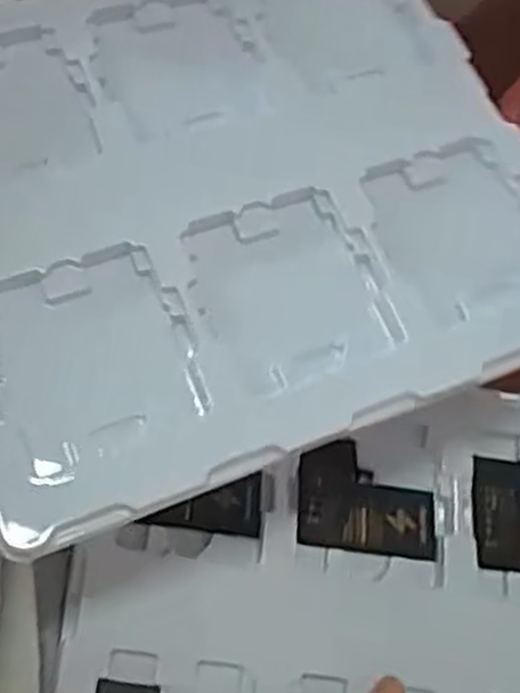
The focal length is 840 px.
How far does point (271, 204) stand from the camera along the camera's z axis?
0.413 m

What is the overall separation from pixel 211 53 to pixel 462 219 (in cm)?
16.0

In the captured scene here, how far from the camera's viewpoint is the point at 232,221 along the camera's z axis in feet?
1.332

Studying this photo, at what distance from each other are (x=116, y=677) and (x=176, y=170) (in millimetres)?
264

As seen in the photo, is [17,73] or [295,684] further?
[295,684]

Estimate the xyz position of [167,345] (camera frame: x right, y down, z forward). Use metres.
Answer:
(-0.043, -0.001, 0.383)

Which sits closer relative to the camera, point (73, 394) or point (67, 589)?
point (73, 394)

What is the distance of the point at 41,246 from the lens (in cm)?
37.9

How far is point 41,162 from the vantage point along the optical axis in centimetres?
39.9

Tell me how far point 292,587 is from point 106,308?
0.640ft

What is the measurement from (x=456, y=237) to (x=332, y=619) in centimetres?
21.3

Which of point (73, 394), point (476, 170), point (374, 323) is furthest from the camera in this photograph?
point (476, 170)

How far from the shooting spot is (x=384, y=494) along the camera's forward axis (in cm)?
50.6

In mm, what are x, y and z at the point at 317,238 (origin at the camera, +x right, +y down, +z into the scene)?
(28, -54, 419)

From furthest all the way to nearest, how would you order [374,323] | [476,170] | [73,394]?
[476,170] → [374,323] → [73,394]

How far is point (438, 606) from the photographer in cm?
48.8

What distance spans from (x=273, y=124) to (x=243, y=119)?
1.6cm

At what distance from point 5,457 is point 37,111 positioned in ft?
0.581

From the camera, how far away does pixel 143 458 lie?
14.33 inches

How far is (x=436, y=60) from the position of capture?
467mm

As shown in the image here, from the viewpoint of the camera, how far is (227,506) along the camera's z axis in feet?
1.587

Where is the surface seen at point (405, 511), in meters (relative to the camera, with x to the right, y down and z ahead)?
(0.080, 0.090, 0.505)
